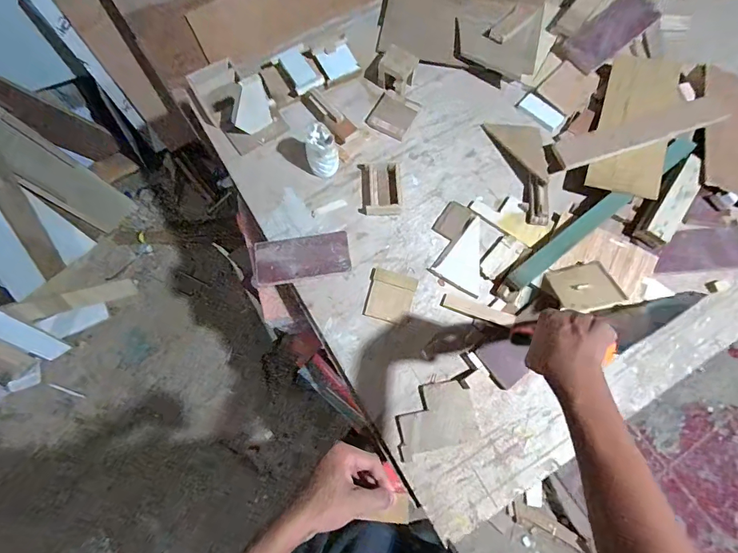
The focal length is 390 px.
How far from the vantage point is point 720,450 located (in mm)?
1245

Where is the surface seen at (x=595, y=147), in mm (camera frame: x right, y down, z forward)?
(485, -278, 843)

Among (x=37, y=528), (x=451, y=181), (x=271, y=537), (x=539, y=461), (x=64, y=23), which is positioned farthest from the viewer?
(x=37, y=528)

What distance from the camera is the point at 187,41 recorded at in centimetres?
127.2

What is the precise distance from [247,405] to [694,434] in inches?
60.66

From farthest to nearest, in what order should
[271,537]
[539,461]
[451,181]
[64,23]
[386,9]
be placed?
1. [64,23]
2. [386,9]
3. [451,181]
4. [539,461]
5. [271,537]

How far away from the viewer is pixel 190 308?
1.580 m

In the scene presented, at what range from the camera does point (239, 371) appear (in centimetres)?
154.1

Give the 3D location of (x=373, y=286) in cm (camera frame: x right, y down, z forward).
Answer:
(0.8, 2.1, 80.8)

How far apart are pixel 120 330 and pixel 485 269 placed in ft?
5.149

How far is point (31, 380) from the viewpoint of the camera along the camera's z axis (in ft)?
4.945

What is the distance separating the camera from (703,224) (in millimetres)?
833

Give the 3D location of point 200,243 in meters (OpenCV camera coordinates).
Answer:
(-0.720, -0.143, 1.677)

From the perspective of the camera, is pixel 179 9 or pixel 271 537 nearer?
pixel 271 537

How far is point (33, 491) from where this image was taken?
1.462 metres

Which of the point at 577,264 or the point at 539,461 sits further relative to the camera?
the point at 577,264

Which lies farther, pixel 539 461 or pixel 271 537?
pixel 539 461

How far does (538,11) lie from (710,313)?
797 mm

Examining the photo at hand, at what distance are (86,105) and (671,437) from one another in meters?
2.409

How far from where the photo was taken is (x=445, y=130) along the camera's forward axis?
3.017 ft

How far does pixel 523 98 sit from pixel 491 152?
6.60 inches

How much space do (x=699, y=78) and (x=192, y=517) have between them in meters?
1.992

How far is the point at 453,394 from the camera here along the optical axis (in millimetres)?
738
